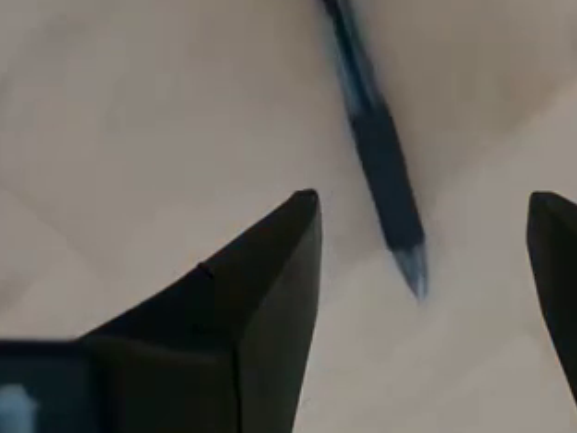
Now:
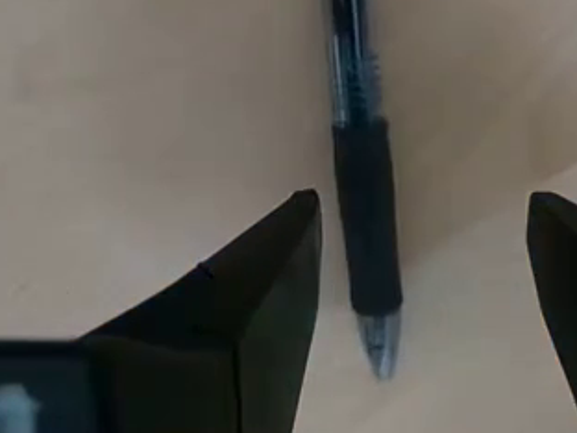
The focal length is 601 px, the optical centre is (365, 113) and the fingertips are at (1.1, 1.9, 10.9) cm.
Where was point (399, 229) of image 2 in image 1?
[412, 183]
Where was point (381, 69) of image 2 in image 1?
[376, 65]
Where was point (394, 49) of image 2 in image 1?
[385, 42]
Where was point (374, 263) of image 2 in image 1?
[398, 209]
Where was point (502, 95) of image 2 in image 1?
[475, 62]
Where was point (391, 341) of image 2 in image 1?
[421, 268]
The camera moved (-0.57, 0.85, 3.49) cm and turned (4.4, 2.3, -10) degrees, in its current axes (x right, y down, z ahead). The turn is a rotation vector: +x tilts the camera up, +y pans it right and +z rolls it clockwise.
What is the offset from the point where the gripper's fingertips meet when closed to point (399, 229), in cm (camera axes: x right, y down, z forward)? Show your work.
In image 1: (412, 183)
Lens distortion: small
Without the rotation = (412, 183) rotated by (-4.4, -2.3, 10) degrees = (371, 235)
Disparity in x = 371 − 399 = -28 px
Pixels from centre = 371 − 365 = 6 px
Depth = (focal length × move right − pixels from centre × move ahead) ÷ disparity = (601 × (-0.57) − 6 × 3.49) ÷ (-28) = (-342.57 − 20.94) ÷ (-28) = -363.51 ÷ (-28) = 13.0 cm
Right of the camera = (x − centre x) × depth ÷ focal length = (399 − 365) × 13.0 ÷ 601 = 0.7 cm
Down from the camera = (y − centre y) × depth ÷ focal length = (229 − 113) × 13.0 ÷ 601 = 2.5 cm
From the fingertips = (right, down, depth) − fingertips = (0.7, 2.5, 13.0) − (1.1, 1.9, 10.9) = (-0.4, 0.6, 2.1) cm
Between the fingers? no
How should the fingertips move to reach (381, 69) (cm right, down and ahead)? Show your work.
In image 1: (376, 65)
Lens distortion: small
Without the rotation = (376, 65) rotated by (-4.4, -2.3, 10) degrees = (356, 112)
Disparity in y = 112 − 69 = 43 px
Pixels from centre = 112 − 113 = -1 px
Depth = (focal length × move down − pixels from centre × move ahead) ÷ disparity = (601 × 0.85 − (-1) × 3.49) ÷ 43 = (510.85 − (-3.49)) ÷ 43 = 514.34 ÷ 43 = 12.0 cm
Right of the camera = (x − centre x) × depth ÷ focal length = (381 − 365) × 12.0 ÷ 601 = 0.3 cm
Down from the camera = (y − centre y) × depth ÷ focal length = (69 − 113) × 12.0 ÷ 601 = -0.9 cm
From the fingertips = (right, down, depth) − fingertips = (0.3, -0.9, 12.0) − (1.1, 1.9, 10.9) = (-0.8, -2.8, 1.1) cm
Between the fingers? no
